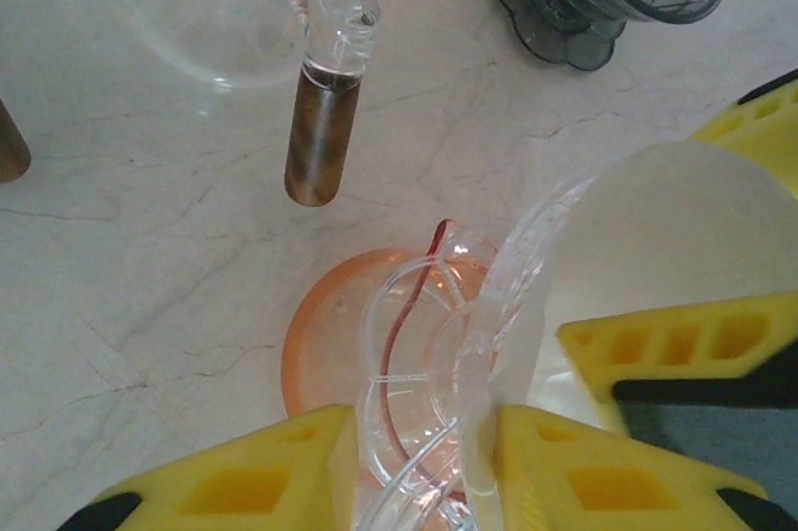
Cropping slivers off the image's upper edge, which object is lost sooner, the wooden handle at column 322, row 138 or the white paper filter at column 688, row 237? -> the wooden handle
If detections are sorted by top-left-origin y in descending order, which comes first, the wooden handle at column 322, row 138 or the white paper filter at column 688, row 237? -> the white paper filter
With equal real widths, which would appear narrower in the image: the white paper filter at column 688, row 237 or the wooden handle at column 322, row 138? -> the wooden handle
Reading this photo left to right like a line of text, which comes first, the wooden handle at column 322, row 138 or the white paper filter at column 688, row 237? -> the wooden handle
In a mirrored, selfie-style preview of this shot, which way from the white paper filter at column 688, row 237 is the wooden handle at column 322, row 138: left or right? -> right
Using a heat-style depth colormap where near is light and far is dark, would the wooden handle at column 322, row 138 or the white paper filter at column 688, row 237 be the lighter patch? Answer the white paper filter at column 688, row 237 or the wooden handle at column 322, row 138. -> the white paper filter
